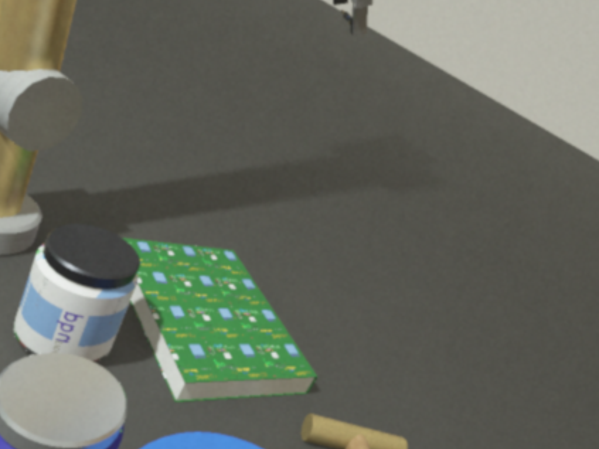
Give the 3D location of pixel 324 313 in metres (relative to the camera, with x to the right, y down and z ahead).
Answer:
(0.035, 0.122, 0.869)

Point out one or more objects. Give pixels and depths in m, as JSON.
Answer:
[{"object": "book", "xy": [213, 326], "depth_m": 0.687}, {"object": "jar", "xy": [77, 292], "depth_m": 0.541}]

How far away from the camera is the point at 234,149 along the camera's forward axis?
1.266 m

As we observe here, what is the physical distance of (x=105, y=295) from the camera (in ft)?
1.811

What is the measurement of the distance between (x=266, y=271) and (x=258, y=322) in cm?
17.5

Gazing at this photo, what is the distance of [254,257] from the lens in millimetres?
920

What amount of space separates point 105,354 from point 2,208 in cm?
19.5

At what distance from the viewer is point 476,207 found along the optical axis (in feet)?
5.641

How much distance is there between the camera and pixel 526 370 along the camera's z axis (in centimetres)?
99.2

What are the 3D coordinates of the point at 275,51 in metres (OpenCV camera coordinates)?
(-0.084, -0.610, 2.313)

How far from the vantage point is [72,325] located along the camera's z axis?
1.819 ft

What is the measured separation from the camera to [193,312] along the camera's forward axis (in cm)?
69.4

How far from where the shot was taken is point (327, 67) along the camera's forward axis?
2527mm
